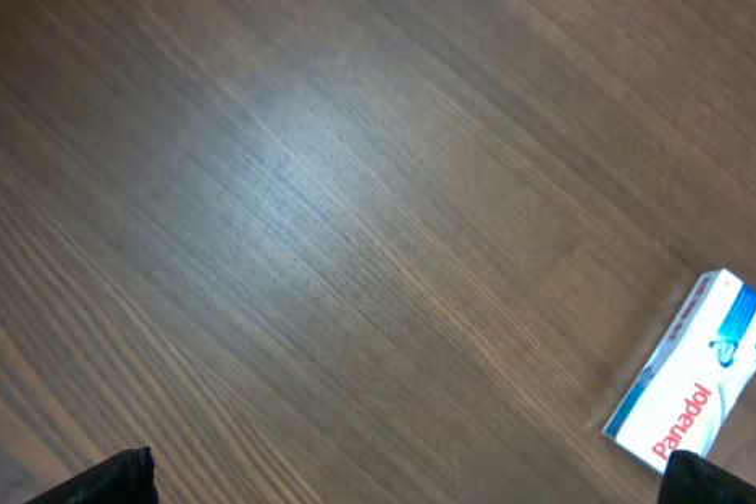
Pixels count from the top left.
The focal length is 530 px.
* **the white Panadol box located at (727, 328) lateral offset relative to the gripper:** 183 mm to the right
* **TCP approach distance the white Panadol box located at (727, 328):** 190 mm
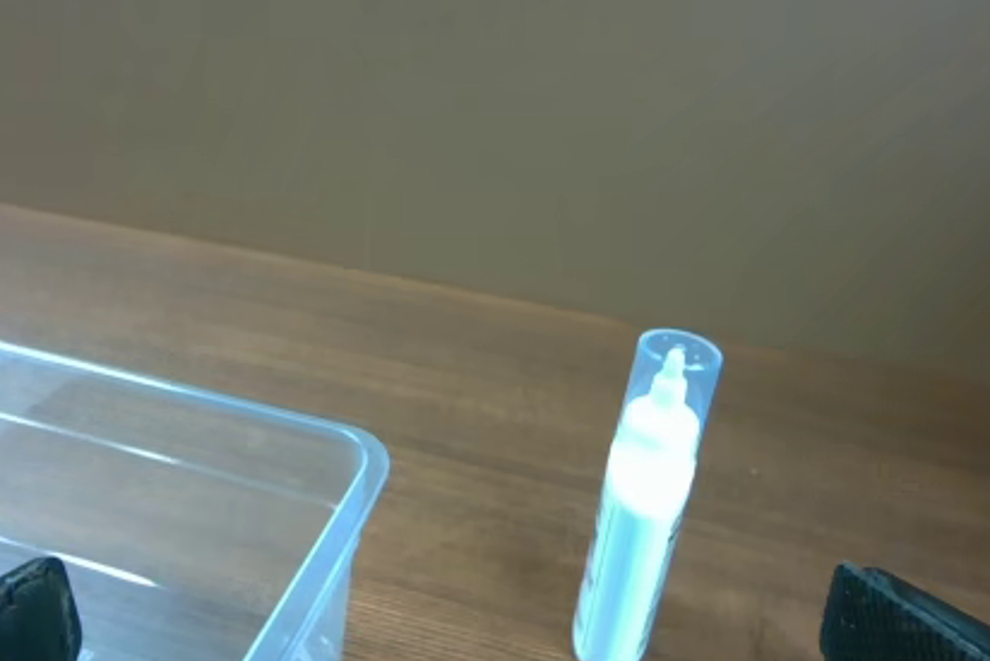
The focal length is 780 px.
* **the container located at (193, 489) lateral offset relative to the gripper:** 111 mm to the left
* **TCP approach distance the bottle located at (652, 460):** 155 mm
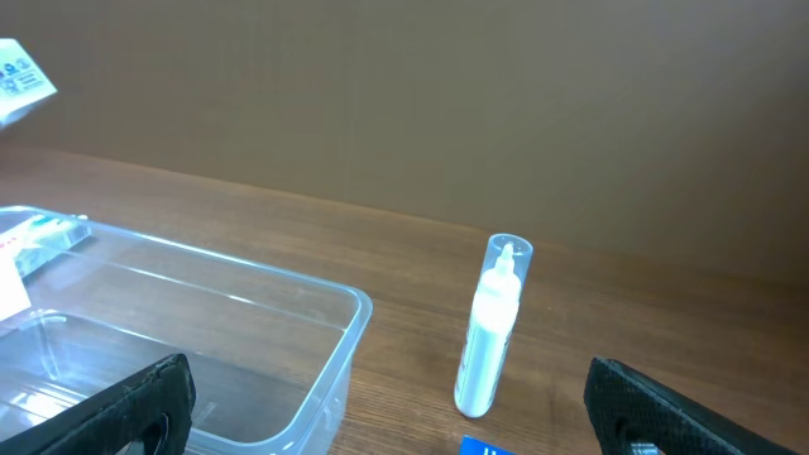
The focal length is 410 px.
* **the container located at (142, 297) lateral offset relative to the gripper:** 249 mm to the left
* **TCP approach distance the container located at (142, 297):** 252 mm
